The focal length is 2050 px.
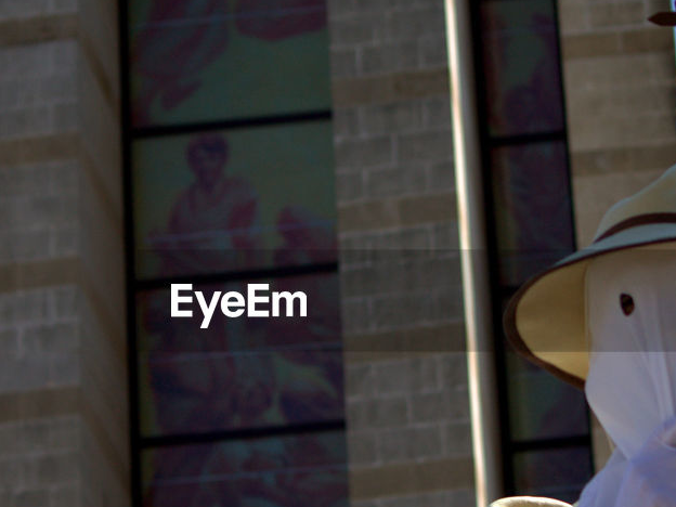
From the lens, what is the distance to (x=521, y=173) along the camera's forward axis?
1529cm

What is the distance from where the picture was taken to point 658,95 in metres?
14.3

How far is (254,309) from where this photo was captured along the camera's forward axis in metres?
15.1

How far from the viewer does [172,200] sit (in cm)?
1534

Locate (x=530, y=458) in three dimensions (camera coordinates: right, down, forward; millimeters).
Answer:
(1372, 1465, 14567)

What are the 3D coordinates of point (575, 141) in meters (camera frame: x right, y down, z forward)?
(1.65, -0.78, 14.21)

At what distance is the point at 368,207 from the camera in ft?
45.8

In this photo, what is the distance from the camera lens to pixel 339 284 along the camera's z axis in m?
14.6

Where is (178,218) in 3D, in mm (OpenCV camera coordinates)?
(-1192, -262, 15280)

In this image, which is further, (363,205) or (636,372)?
(363,205)

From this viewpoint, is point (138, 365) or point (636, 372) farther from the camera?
point (138, 365)

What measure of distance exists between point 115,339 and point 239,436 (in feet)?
3.71

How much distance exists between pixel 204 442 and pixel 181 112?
257cm

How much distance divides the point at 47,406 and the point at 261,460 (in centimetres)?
183

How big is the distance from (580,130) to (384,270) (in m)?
1.72

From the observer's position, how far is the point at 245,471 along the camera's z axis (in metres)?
14.6

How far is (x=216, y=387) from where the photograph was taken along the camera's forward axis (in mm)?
14852

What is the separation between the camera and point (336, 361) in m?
14.8

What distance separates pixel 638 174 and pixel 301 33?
9.95 feet

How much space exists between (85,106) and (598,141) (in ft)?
11.8
